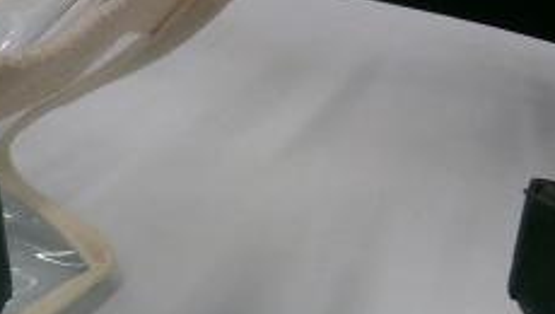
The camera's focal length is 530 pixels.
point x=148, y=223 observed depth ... 21.8 centimetres
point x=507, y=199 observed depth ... 29.3 centimetres
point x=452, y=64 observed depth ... 47.4 centimetres
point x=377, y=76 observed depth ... 41.5 centimetres
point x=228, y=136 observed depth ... 29.3 centimetres
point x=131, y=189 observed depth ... 23.4 centimetres
